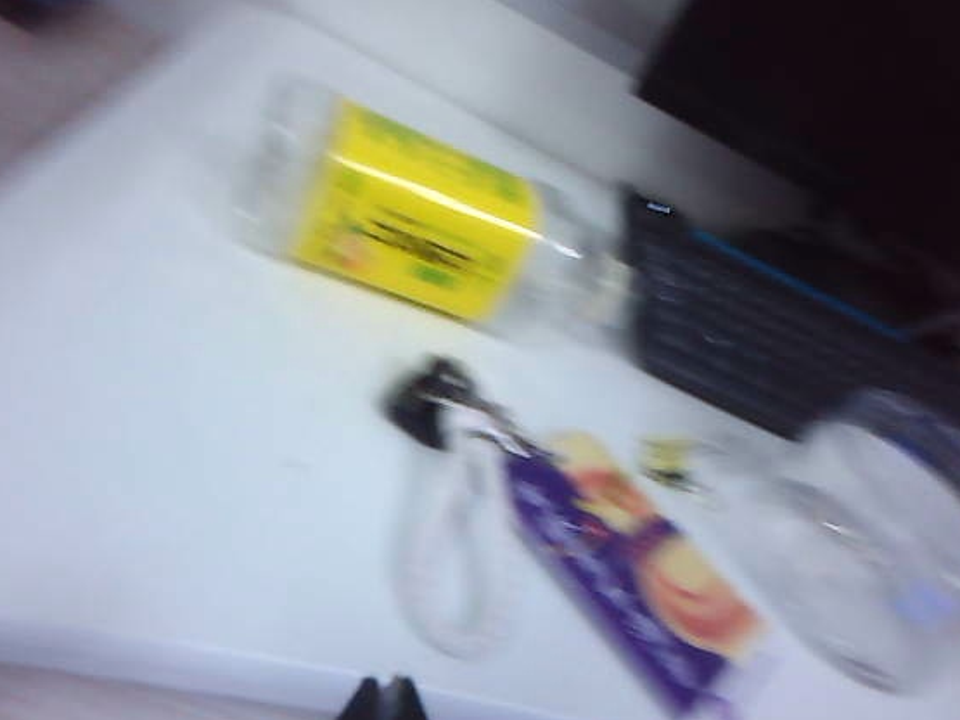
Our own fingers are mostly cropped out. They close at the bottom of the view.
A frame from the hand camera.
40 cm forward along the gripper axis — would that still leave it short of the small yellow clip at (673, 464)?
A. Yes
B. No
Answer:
B. No
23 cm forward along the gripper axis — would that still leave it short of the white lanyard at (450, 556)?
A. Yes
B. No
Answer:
B. No
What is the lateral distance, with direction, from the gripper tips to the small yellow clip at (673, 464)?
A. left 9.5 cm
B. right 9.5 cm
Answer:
B. right 9.5 cm
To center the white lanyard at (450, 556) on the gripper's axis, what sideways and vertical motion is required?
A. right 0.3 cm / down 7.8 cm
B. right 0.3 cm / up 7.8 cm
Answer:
A. right 0.3 cm / down 7.8 cm
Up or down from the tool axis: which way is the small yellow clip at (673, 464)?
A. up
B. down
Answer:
B. down
